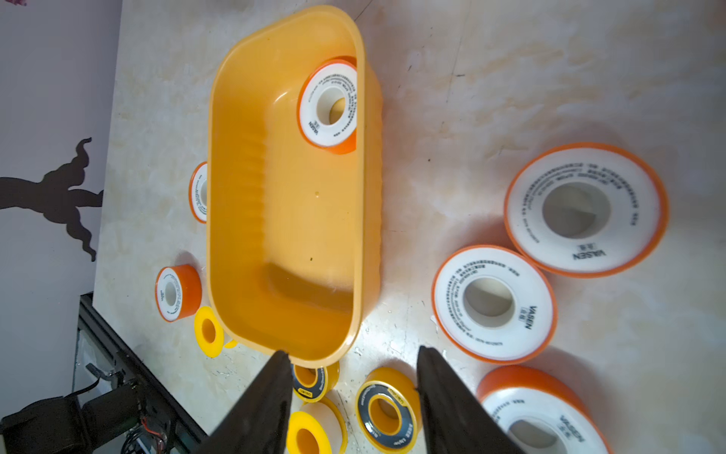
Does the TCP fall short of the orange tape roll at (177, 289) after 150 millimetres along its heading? yes
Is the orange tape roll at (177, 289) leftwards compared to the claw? yes
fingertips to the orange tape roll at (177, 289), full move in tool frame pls left by 242 millimetres / down by 146 millimetres / forward by 205 millimetres
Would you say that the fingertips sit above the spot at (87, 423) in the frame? yes
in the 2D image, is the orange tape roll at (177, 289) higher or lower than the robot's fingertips higher
